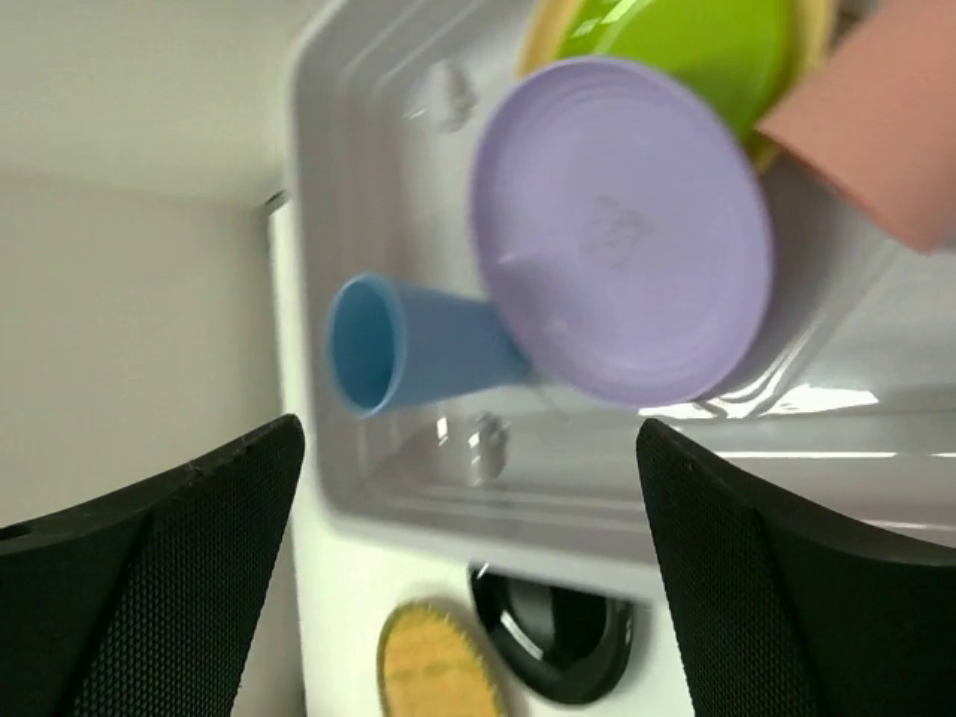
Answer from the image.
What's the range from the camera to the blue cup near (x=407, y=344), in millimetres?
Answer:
About 336 mm.
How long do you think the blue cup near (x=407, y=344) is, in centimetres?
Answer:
My estimate is 12.0 cm.
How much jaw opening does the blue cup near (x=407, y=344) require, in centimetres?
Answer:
Best guess: 7.3 cm.
